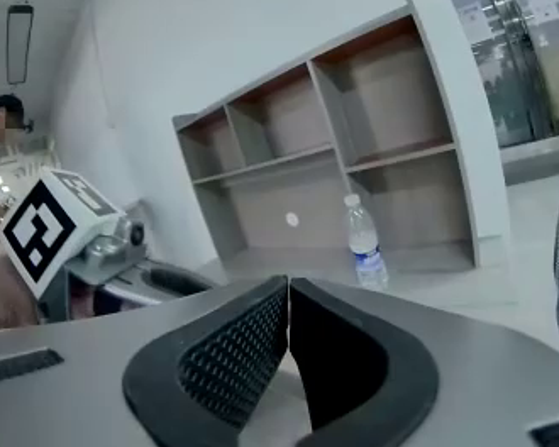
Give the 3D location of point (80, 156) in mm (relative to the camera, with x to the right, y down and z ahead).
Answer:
(-2093, -577, 2256)

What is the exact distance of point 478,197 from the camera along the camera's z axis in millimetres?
525

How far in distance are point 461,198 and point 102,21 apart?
219.5 cm

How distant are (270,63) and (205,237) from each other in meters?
0.874

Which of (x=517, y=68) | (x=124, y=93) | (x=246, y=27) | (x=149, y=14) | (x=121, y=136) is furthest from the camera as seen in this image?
(x=517, y=68)

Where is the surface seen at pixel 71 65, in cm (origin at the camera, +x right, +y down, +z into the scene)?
(-205.7, -137.3, 176.9)

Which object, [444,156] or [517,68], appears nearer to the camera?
[444,156]

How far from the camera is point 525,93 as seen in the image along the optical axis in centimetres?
184.4

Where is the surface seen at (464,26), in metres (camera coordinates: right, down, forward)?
(2.076, -2.026, 1.846)

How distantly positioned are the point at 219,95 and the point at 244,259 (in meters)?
0.619

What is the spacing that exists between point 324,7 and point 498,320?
2.603 ft

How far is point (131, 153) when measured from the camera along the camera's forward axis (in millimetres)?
1446

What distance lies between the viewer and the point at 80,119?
76.24 inches

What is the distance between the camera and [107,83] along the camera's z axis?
1.374m

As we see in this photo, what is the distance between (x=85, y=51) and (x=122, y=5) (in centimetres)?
82.6

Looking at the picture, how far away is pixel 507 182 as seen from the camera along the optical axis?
218.1cm

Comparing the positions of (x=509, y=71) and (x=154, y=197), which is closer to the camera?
(x=154, y=197)

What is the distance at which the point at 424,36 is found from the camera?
0.342m

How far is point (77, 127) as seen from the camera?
2.085m

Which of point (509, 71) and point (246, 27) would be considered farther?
point (509, 71)

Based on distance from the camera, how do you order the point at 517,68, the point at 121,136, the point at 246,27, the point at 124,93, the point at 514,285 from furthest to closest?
the point at 517,68, the point at 121,136, the point at 124,93, the point at 246,27, the point at 514,285

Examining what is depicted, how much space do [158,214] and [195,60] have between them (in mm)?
960

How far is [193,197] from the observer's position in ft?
3.891
